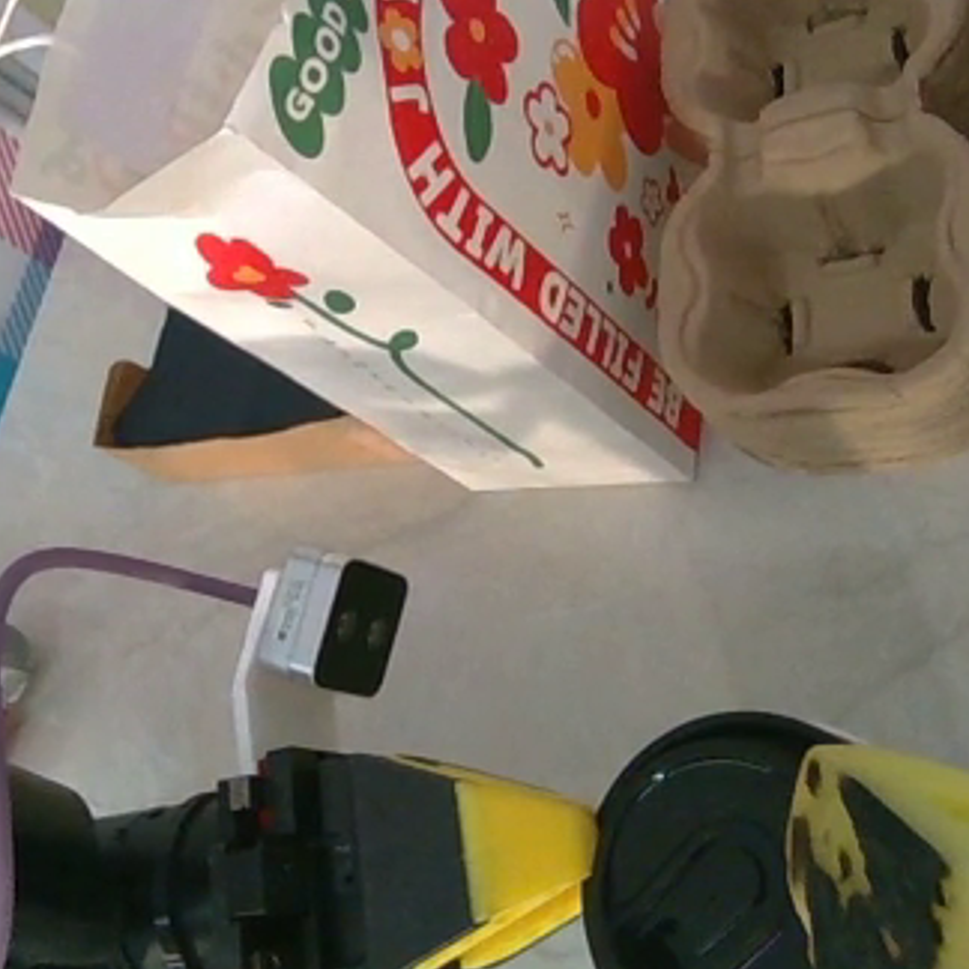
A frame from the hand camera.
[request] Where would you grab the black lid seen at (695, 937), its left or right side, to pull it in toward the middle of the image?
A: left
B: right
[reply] A
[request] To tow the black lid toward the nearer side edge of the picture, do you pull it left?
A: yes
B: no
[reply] B
